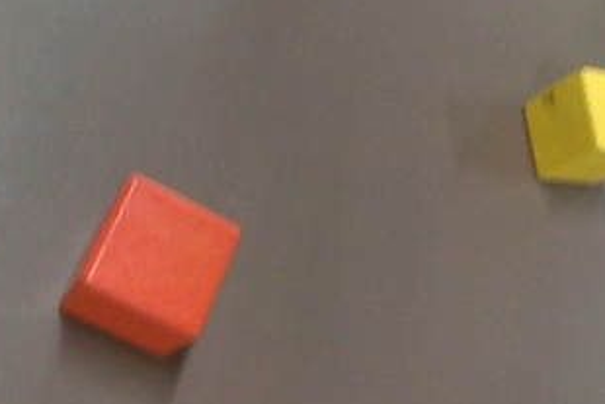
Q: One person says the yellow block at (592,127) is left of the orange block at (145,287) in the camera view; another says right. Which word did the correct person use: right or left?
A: Right.
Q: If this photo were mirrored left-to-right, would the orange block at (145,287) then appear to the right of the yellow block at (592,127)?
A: Yes.
